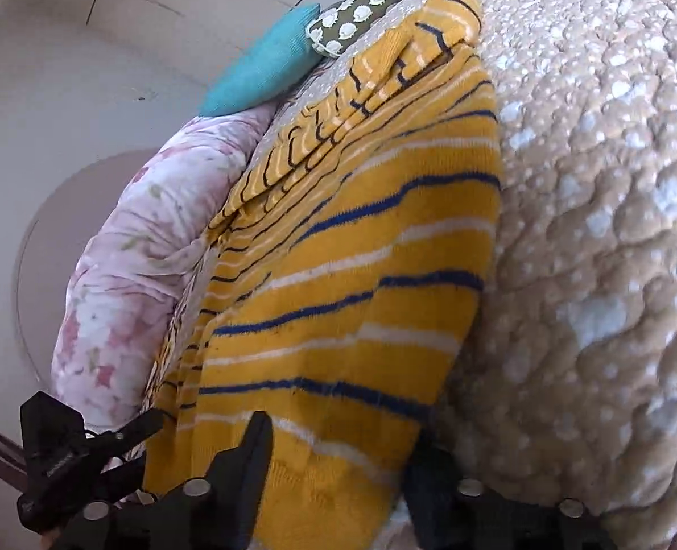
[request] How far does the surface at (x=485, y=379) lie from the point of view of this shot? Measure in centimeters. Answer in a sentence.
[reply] The photo places the surface at (x=485, y=379) at a depth of 10.0 centimeters.
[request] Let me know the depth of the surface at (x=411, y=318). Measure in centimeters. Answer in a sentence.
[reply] The surface at (x=411, y=318) appears at a camera distance of 11.3 centimeters.
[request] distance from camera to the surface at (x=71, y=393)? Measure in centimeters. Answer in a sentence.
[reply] The surface at (x=71, y=393) appears at a camera distance of 54.8 centimeters.
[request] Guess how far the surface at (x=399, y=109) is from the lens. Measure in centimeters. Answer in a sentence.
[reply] The surface at (x=399, y=109) lies at roughly 23.1 centimeters from the camera.
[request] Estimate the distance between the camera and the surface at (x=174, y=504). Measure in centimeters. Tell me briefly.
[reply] The surface at (x=174, y=504) sits 6.2 centimeters from the camera.
